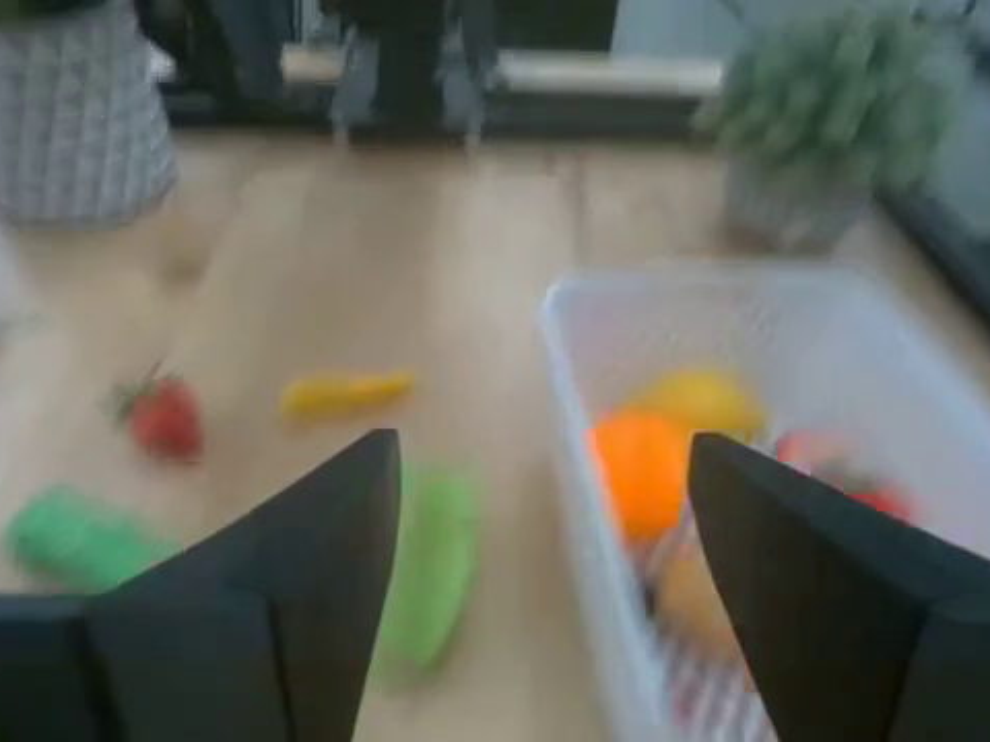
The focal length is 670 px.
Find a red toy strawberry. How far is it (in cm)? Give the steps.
Pixel: (157, 405)
Edge pixels: (153, 377), (166, 459)
Apparent size = sqrt((166 - 153)^2 + (459 - 377)^2) = 83 px
Real size: about 3.8 cm
Depth = focal length * real size / apparent size = 670 * 3.8 / 83 = 30.7 cm
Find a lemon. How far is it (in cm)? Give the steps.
Pixel: (702, 398)
Edge pixels: (651, 387), (763, 413)
Apparent size = sqrt((763 - 651)^2 + (413 - 387)^2) = 115 px
Real size: about 5.1 cm
Depth = focal length * real size / apparent size = 670 * 5.1 / 115 = 29.7 cm
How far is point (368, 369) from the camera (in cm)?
36.4
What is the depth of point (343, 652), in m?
0.076
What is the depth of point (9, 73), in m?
0.376
